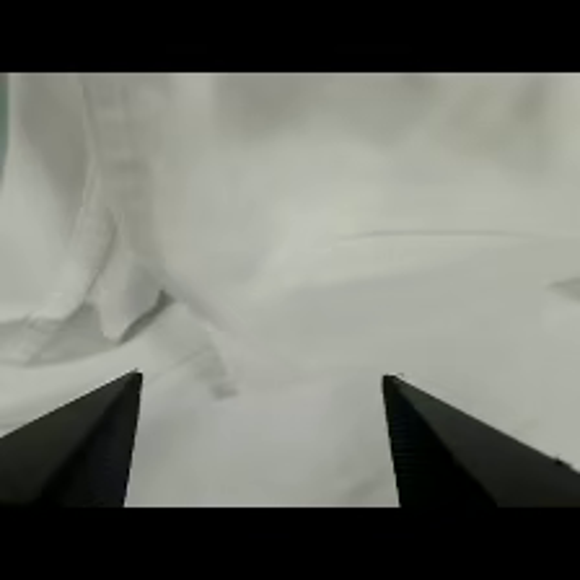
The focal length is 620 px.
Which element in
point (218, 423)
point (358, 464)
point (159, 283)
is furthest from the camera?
point (358, 464)

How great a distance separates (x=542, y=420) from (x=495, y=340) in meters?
0.099

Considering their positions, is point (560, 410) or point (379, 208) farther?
point (560, 410)

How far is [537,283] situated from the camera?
28.9cm

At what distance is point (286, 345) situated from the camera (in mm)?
242

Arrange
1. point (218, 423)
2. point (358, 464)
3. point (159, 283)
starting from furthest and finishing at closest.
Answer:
point (358, 464)
point (218, 423)
point (159, 283)

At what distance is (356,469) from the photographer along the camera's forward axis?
312 millimetres

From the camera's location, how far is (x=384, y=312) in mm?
255

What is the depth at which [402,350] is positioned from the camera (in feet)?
0.900

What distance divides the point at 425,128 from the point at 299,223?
0.180 feet

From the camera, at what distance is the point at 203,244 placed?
0.203 metres

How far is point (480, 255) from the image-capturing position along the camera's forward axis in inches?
10.31

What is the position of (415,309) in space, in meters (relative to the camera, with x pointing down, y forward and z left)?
(0.004, 0.263, -0.061)

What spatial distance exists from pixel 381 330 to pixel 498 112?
0.095 metres

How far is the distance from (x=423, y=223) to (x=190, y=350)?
0.100 metres

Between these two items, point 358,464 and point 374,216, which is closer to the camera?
point 374,216

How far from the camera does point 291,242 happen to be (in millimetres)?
217

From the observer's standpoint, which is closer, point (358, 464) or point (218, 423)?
point (218, 423)

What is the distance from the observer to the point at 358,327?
0.253m

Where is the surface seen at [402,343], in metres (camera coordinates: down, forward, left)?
(0.019, 0.271, -0.058)

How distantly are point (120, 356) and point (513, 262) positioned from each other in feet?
0.570

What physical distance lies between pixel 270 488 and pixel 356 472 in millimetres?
51

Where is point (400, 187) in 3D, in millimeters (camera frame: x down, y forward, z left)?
(-40, 224, -47)
